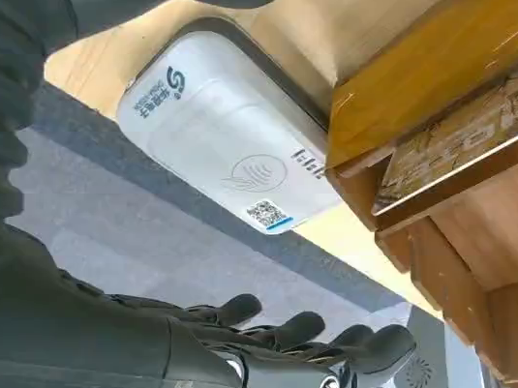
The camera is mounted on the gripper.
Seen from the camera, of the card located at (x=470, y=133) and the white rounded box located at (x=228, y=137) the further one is the white rounded box.
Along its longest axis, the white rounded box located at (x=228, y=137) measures 12 cm.
